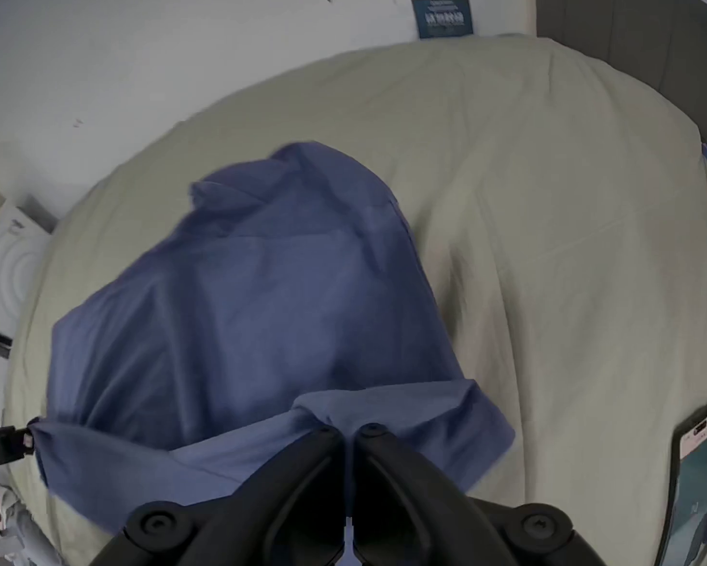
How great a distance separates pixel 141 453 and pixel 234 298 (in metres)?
0.179

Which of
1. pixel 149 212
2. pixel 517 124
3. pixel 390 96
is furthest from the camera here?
pixel 149 212

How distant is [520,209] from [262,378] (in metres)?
0.243

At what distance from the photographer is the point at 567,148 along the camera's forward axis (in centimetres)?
21.4

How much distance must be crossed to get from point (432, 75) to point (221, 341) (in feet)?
1.562

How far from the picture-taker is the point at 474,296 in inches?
6.98

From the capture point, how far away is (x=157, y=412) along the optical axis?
0.189 meters

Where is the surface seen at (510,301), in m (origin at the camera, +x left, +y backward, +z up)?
(-0.108, -0.169, -0.011)

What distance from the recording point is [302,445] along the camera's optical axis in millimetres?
77

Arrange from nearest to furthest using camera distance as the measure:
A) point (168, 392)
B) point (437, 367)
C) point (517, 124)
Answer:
point (437, 367) → point (168, 392) → point (517, 124)

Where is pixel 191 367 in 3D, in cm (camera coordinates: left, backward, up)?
(13.6, -19.6, -7.0)

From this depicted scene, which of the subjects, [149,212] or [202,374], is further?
[149,212]

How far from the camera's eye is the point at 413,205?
0.743 ft

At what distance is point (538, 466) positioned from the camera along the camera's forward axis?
116 millimetres

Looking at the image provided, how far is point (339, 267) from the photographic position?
0.201 metres

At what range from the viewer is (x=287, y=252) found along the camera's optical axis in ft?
0.718

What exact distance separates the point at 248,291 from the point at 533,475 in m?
0.245

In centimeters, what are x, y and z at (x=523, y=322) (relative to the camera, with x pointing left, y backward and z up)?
(-11.4, -16.0, -2.5)

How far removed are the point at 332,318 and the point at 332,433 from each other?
105 millimetres

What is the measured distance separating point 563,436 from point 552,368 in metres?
0.045

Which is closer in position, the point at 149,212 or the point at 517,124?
the point at 517,124

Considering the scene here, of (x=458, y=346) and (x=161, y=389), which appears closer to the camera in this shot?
(x=458, y=346)

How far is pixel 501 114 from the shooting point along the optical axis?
0.261m
